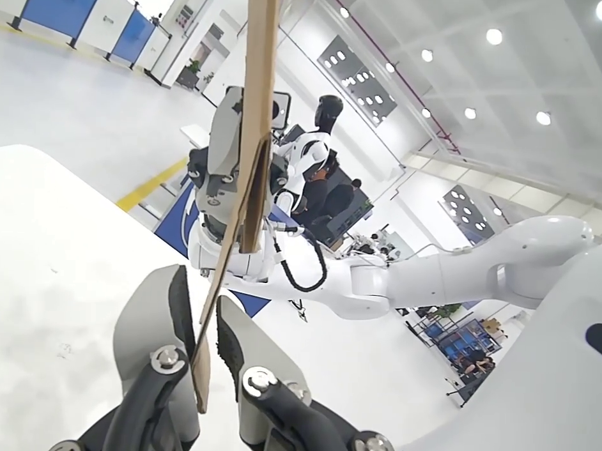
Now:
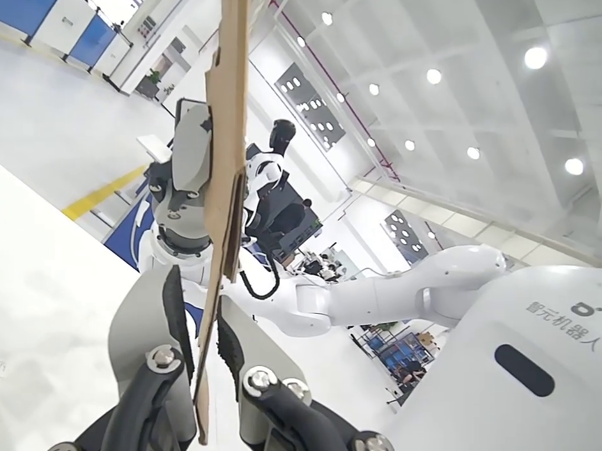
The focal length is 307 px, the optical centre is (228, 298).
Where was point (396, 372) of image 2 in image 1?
[457, 362]
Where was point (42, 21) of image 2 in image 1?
[84, 22]
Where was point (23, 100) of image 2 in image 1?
[71, 102]
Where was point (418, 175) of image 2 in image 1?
[480, 146]
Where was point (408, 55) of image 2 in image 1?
[464, 15]
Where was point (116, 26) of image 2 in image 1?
[155, 19]
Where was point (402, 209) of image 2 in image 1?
[463, 184]
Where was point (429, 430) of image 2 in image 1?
[507, 420]
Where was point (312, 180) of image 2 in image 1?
[360, 158]
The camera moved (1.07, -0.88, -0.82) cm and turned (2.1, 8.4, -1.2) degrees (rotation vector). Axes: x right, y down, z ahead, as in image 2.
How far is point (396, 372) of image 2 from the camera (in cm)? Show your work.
Same point in image 1: (457, 362)
Lens distortion: too large to triangulate
Depth by eye ≈ 611.3 cm
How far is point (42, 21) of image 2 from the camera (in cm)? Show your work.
Same point in image 1: (84, 22)
Lens distortion: too large to triangulate
Depth by eye ≈ 371.7 cm
